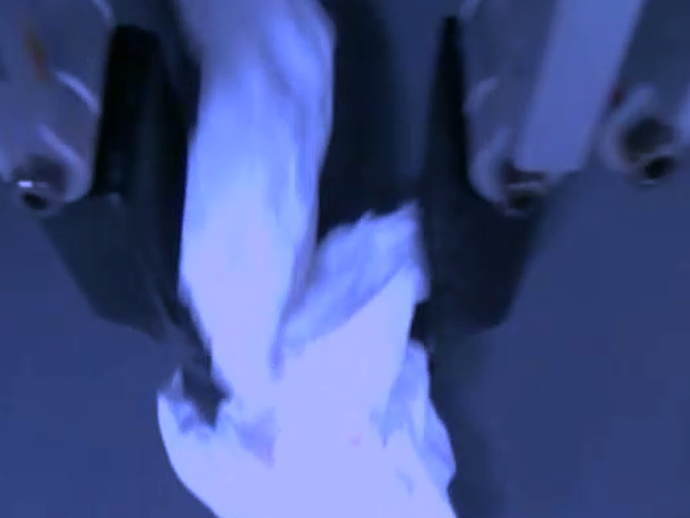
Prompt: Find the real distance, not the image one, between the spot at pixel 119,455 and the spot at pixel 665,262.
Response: 0.127 metres

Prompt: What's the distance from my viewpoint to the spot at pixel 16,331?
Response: 0.143 metres

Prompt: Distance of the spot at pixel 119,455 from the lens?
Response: 0.157 metres

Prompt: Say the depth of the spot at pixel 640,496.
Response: 0.143 metres

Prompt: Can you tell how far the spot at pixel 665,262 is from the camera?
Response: 0.117 metres

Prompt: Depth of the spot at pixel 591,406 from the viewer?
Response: 0.134 metres

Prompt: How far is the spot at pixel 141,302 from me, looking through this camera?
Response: 0.111 metres

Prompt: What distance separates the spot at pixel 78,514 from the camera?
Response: 0.168 metres

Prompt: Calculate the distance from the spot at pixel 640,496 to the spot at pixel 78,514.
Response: 0.142 metres

